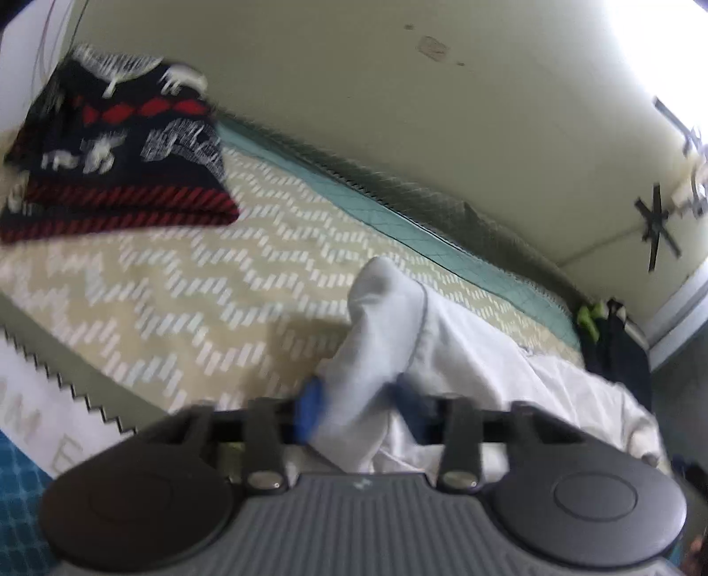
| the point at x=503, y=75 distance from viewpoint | 32 centimeters |
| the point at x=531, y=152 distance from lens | 39 centimeters |
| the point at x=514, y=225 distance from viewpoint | 47 centimeters |
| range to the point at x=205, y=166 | 22 centimeters |
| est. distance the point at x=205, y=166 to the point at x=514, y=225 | 44 centimeters |
